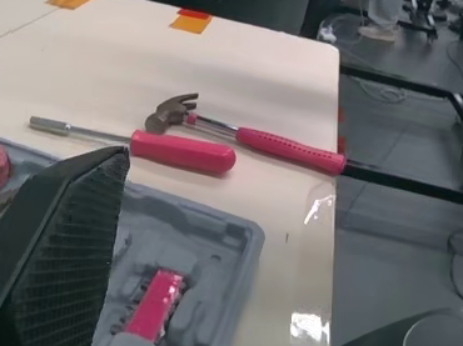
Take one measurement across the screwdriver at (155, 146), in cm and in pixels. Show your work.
True size ≈ 17.3 cm
Edges: (29, 121), (234, 162)
Apparent size = √((234 − 29)² + (162 − 121)²) = 209 px
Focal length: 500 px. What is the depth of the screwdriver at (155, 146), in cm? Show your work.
Depth = focal length × true size ÷ apparent size = 500 × 17.3 ÷ 209 = 41.4 cm
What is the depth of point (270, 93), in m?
0.56
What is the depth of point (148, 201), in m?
0.33
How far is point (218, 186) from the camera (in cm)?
39.0
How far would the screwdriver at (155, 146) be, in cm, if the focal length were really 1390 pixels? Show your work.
Depth = focal length × true size ÷ apparent size = 1390 × 17.3 ÷ 209 = 115.1 cm
